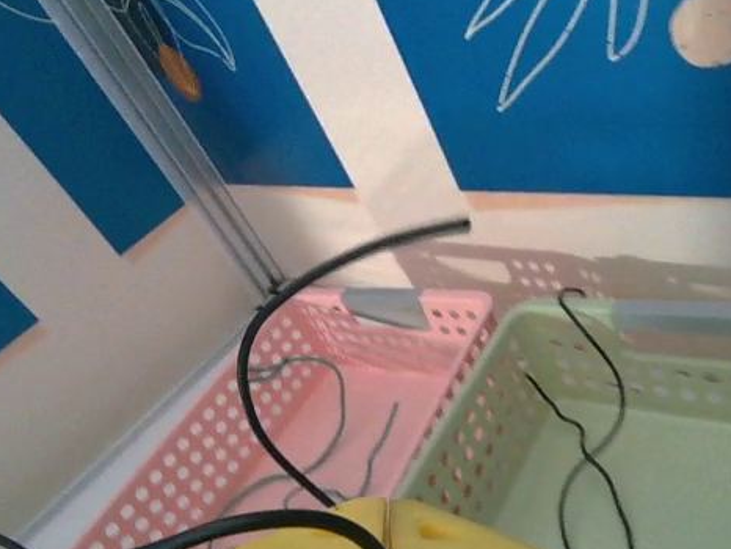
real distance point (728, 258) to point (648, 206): 50 millimetres
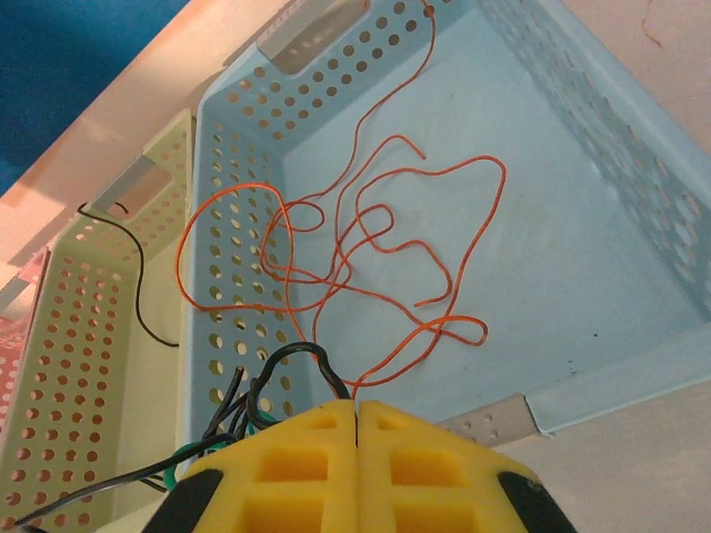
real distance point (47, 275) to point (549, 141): 421 millimetres
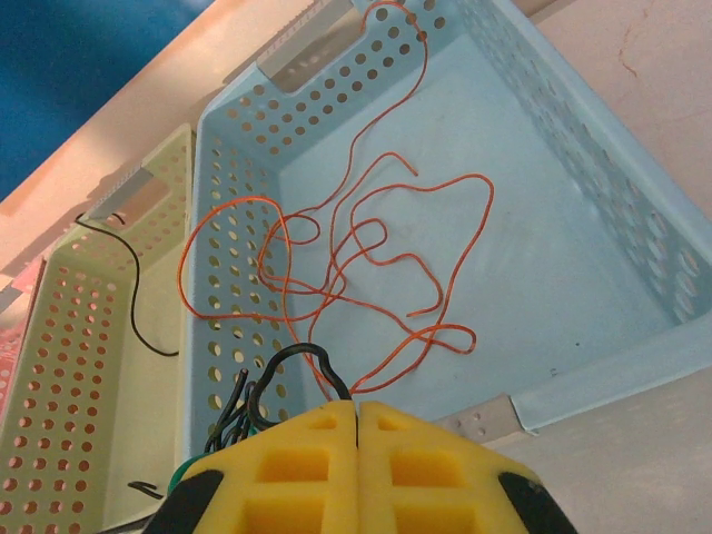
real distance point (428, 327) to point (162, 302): 284 millimetres
